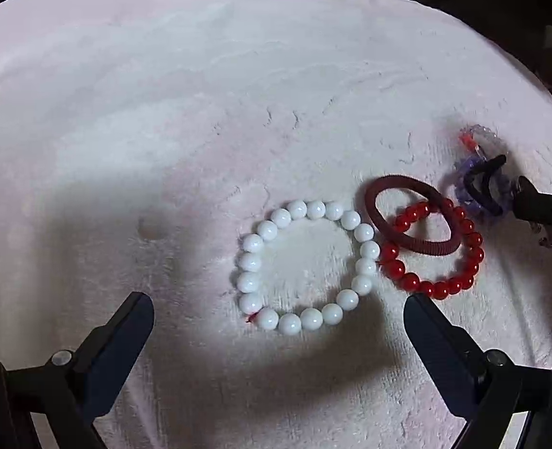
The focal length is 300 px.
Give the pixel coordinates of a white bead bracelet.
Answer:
[307,265]

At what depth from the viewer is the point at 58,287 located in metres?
0.121

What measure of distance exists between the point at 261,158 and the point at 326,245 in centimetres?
6.2

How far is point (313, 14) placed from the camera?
0.292 meters

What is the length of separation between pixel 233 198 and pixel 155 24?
0.890ft

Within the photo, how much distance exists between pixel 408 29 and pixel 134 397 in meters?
0.468

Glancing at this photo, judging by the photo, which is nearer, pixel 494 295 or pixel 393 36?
pixel 494 295

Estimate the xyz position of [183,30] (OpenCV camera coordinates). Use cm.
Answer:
(-9.8, -20.2, 25.3)

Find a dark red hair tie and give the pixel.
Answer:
(410, 214)

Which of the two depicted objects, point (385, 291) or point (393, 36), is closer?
point (385, 291)

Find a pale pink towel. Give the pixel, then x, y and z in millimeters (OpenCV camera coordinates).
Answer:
[180,96], at (-68, -90, 189)

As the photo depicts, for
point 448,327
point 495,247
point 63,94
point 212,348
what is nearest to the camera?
point 448,327

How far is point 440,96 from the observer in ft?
0.731

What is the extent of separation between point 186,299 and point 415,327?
96 millimetres

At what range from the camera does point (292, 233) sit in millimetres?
145

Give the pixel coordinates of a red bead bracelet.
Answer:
(441, 290)

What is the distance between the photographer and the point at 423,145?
0.184 metres

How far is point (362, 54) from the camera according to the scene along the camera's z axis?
24.3 centimetres

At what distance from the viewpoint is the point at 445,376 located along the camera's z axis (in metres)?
0.071

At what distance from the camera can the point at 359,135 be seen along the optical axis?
0.592 ft

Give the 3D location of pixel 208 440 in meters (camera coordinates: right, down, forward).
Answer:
(-0.027, 0.090, 0.097)
